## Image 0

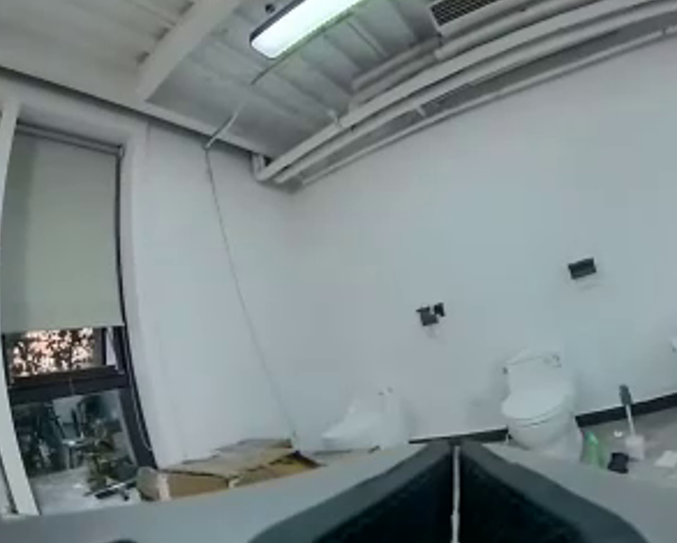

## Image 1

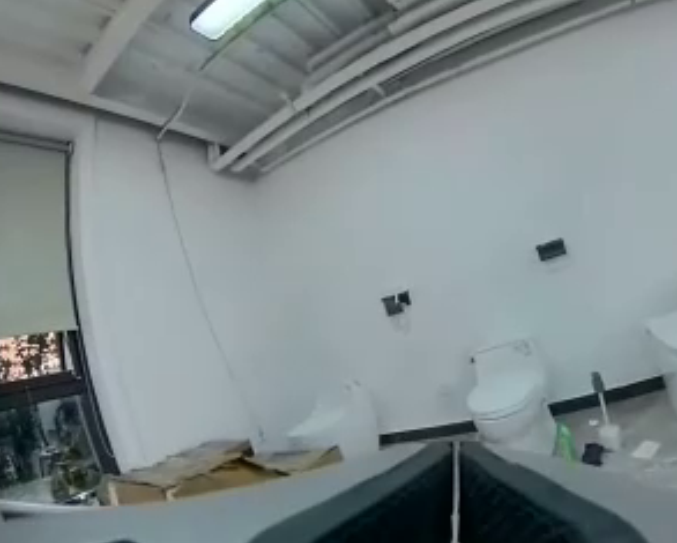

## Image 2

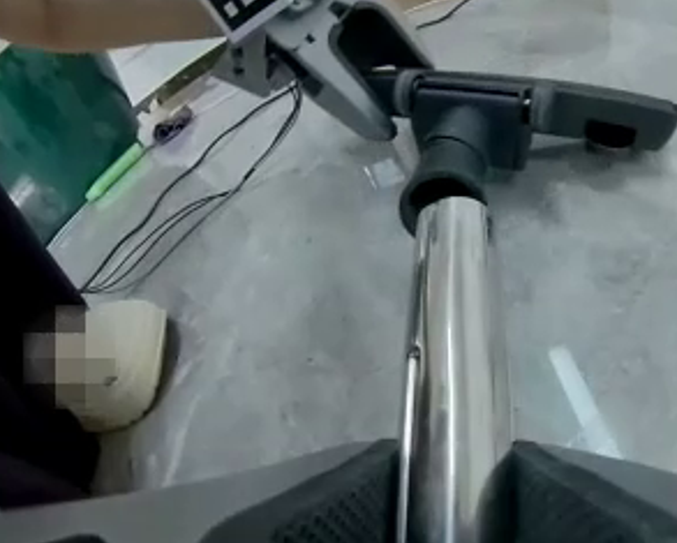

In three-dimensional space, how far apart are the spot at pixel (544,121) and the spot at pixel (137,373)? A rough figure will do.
1 foot
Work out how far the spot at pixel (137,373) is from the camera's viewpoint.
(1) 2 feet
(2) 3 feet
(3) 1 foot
3
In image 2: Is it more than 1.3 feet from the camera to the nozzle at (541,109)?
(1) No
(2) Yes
1
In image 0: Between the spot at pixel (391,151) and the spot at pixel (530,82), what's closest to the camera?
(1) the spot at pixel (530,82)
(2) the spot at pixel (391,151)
1
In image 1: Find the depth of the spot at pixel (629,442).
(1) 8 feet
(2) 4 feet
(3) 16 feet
2
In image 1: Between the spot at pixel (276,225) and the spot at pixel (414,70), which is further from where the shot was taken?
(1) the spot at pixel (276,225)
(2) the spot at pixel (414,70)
1
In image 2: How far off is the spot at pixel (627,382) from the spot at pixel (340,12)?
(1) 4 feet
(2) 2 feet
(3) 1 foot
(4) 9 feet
3
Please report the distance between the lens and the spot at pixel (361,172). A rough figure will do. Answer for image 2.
1 foot
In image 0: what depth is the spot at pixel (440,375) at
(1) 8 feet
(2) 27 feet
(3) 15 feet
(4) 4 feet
1
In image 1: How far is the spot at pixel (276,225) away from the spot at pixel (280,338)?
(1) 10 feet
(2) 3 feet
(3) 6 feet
2
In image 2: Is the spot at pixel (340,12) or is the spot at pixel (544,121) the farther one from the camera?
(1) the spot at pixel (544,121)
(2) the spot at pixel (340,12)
2
